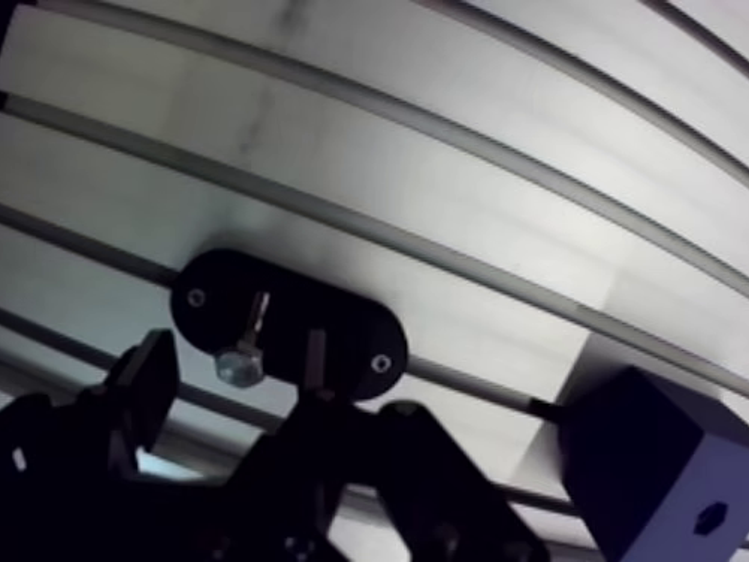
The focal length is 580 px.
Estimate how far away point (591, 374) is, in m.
0.257
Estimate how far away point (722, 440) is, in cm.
19.2
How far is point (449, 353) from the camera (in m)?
0.252
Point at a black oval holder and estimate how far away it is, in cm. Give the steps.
Position in the image: (353, 335)
Endpoints: (173, 284), (405, 369)
Size in pixels = √((405 - 173)² + (369 - 284)²) = 247 px
True size ≈ 10.4 cm
Distance = focal length · true size / size in pixels = 580 · 10.4 / 247 = 24.4 cm
